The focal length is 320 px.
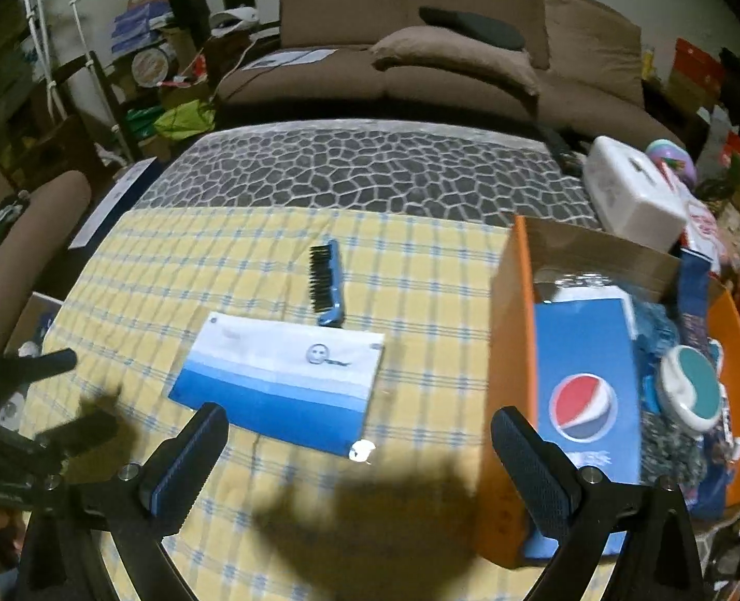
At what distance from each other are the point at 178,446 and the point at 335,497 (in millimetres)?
160

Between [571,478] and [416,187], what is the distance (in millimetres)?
387

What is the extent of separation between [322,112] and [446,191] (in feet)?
2.50

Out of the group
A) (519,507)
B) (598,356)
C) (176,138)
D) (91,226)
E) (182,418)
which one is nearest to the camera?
(519,507)

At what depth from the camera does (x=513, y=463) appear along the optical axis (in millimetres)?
85

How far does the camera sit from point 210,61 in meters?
0.83

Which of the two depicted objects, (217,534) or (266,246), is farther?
(266,246)

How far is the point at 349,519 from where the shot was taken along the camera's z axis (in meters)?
0.19

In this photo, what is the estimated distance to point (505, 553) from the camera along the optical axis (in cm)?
11.7

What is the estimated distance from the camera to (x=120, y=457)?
19.8 centimetres

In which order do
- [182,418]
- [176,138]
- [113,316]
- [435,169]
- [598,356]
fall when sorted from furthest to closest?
[176,138] > [435,169] > [113,316] > [182,418] > [598,356]

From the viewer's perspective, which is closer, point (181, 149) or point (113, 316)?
point (113, 316)

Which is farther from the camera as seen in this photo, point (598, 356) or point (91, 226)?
point (91, 226)

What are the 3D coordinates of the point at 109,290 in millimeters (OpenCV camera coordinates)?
(-338, -17, 314)

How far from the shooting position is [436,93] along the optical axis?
0.81 m

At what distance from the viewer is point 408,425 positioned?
227mm

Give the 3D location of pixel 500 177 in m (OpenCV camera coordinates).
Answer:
(0.192, -0.182, 0.417)

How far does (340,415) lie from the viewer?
212mm

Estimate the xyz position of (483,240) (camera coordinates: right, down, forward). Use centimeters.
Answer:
(12.5, -6.6, 33.3)

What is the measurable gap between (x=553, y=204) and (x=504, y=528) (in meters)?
0.41

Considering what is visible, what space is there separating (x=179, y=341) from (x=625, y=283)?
44.5 cm

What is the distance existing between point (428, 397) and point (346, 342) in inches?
3.06

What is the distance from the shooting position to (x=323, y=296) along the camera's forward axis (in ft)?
0.91
